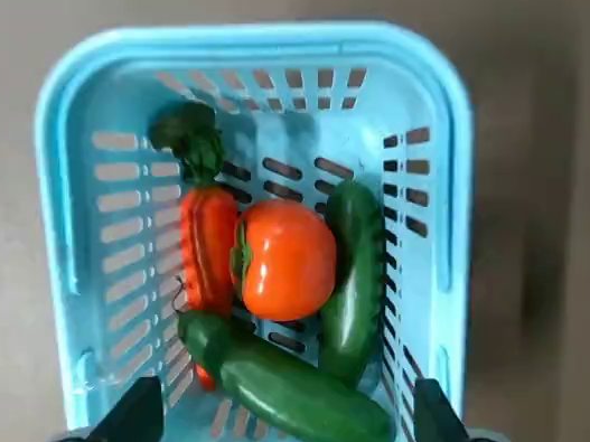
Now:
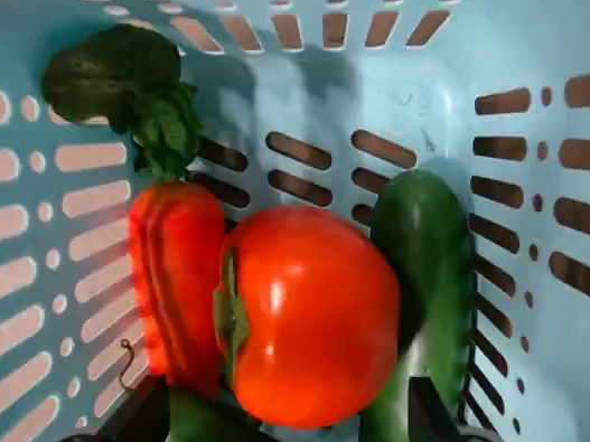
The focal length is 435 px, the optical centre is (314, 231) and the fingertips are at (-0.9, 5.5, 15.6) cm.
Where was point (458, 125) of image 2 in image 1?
[376, 154]
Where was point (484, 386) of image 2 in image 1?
[390, 307]
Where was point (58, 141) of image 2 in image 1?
[152, 160]
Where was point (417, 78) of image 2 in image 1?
[352, 127]
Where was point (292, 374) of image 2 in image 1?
[275, 288]
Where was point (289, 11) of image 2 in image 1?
[275, 97]
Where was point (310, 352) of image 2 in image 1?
[285, 275]
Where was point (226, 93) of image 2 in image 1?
[239, 135]
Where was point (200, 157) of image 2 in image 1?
[222, 172]
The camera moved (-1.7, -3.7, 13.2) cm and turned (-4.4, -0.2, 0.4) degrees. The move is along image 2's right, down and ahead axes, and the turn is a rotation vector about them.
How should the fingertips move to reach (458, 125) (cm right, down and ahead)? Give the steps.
In image 1: (376, 154)
Lens distortion: small
With the camera's turn undone = (376, 154) rotated by (4.4, 0.2, -0.4) degrees = (378, 119)
Parallax in x = 378 - 458 = -80 px
Pixels from centre = 378 - 314 = 64 px
Depth = (focal length * move right - pixels from centre * move ahead) / parallax = (435 * (-1.7) - 64 * 13.2) / (-80) = (-739.5 - 844.8) / (-80) = -1584.3 / (-80) = 19.8 cm
Right of the camera = (x - centre x) * depth / focal length = (458 - 314) * 19.8 / 435 = 6.6 cm
Down from the camera = (y - centre y) * depth / focal length = (125 - 231) * 19.8 / 435 = -4.8 cm
Offset = (right, down, depth) - fingertips = (6.6, -4.8, 19.8) - (-0.9, 5.5, 15.6) = (7.5, -10.3, 4.2) cm
Between the fingers? no
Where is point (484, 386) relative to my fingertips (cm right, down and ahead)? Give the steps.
In image 1: (390, 307)
Lens distortion: small
With the camera's turn undone = (390, 307) rotated by (4.4, 0.2, -0.4) degrees = (391, 272)
Parallax in y = 272 - 386 = -114 px
Pixels from centre = 272 - 231 = 41 px
Depth = (focal length * move down - pixels from centre * move ahead) / parallax = (435 * (-3.7) - 41 * 13.2) / (-114) = (-1609.5 - 541.2) / (-114) = -2150.7 / (-114) = 18.9 cm
Right of the camera = (x - centre x) * depth / focal length = (484 - 314) * 18.9 / 435 = 7.4 cm
Down from the camera = (y - centre y) * depth / focal length = (386 - 231) * 18.9 / 435 = 6.7 cm
Offset = (right, down, depth) - fingertips = (7.4, 6.7, 18.9) - (-0.9, 5.5, 15.6) = (8.3, 1.2, 3.3) cm
Between the fingers? no
